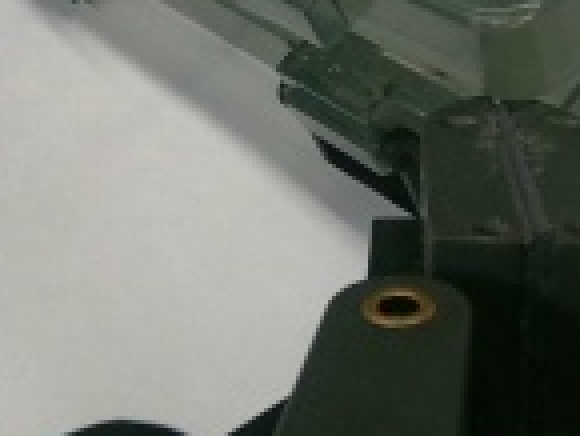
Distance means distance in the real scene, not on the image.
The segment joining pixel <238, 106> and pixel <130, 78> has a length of 3 cm.
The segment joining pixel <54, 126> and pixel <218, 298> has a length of 7 cm.
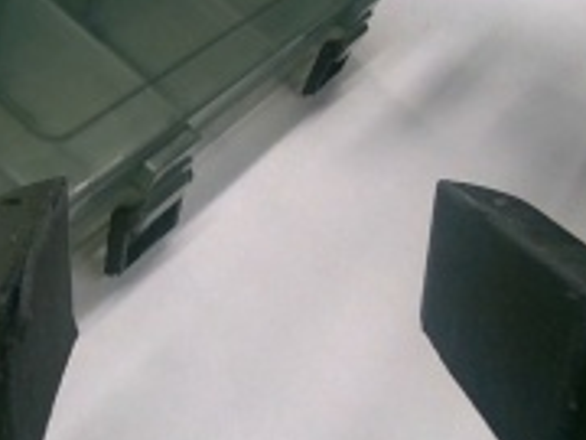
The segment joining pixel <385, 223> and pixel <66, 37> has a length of 13 cm.
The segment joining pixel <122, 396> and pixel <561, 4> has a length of 36 cm.
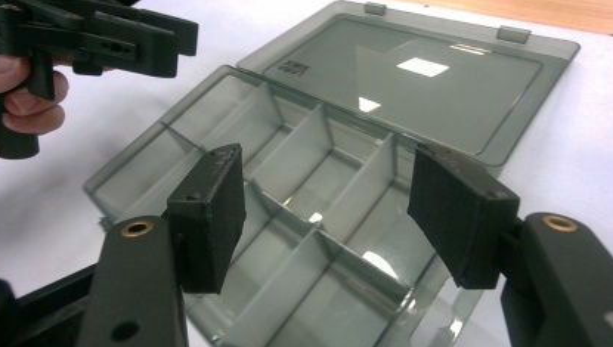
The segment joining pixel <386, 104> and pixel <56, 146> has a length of 31 cm.
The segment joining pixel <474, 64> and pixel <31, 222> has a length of 37 cm.
